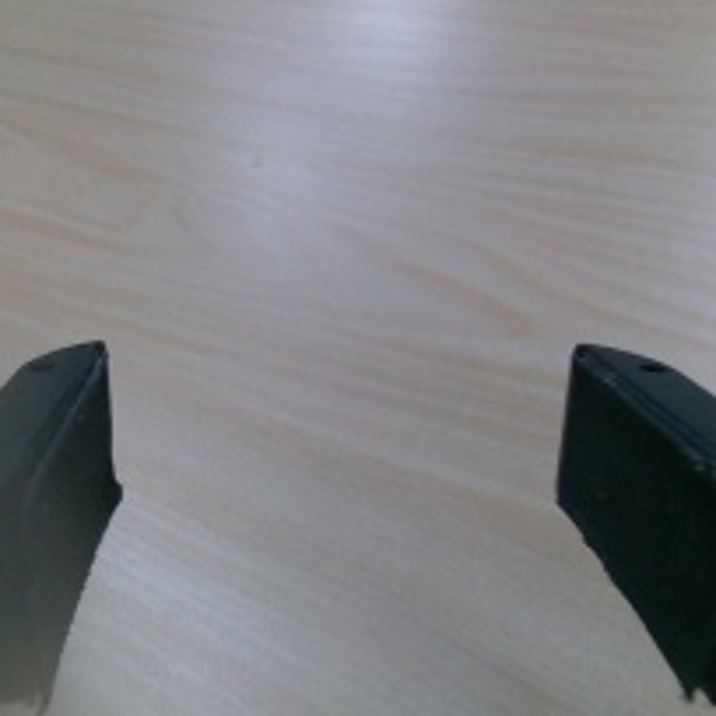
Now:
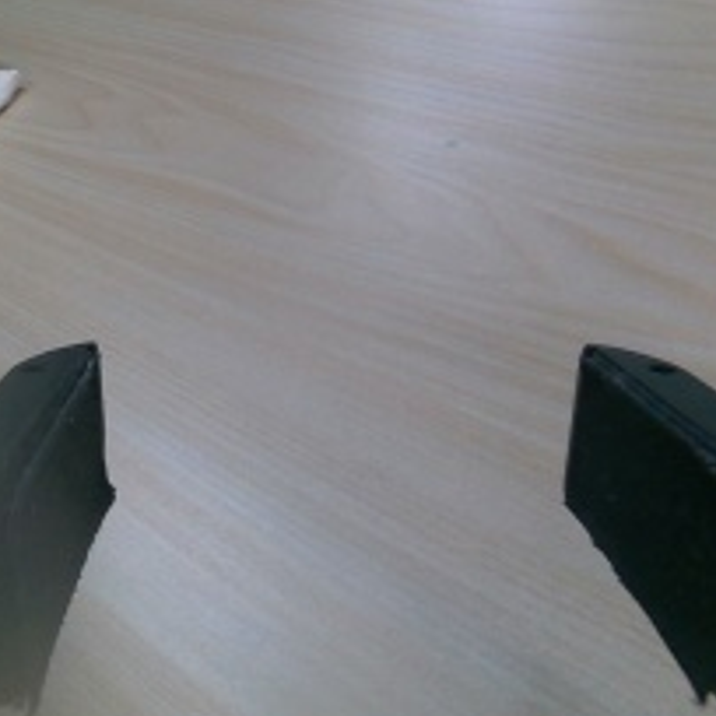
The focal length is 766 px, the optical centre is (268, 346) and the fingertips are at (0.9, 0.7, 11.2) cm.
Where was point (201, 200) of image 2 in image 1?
[22, 225]
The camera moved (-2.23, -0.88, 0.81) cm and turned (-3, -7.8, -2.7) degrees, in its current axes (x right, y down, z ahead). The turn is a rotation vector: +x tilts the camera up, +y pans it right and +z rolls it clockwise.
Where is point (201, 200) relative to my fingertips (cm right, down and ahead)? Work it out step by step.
In image 1: (22, 225)
Lens distortion: small
Corrected for the turn = (22, 225) rotated by (3, 7.8, 2.7) degrees = (138, 179)
Parallax in x = 138 - 201 = -63 px
Pixels from centre = 138 - 268 = -130 px
Depth = (focal length * move right - pixels from centre * move ahead) / parallax = (766 * (-2.23) - (-130) * 0.81) / (-63) = (-1708.18 - (-105.3)) / (-63) = -1602.88 / (-63) = 25.4 cm
Right of the camera = (x - centre x) * depth / focal length = (201 - 268) * 25.4 / 766 = -2.2 cm
Down from the camera = (y - centre y) * depth / focal length = (200 - 346) * 25.4 / 766 = -4.8 cm
Offset = (right, down, depth) - fingertips = (-2.2, -4.8, 25.4) - (0.9, 0.7, 11.2) = (-3.1, -5.5, 14.2) cm
Between the fingers? no
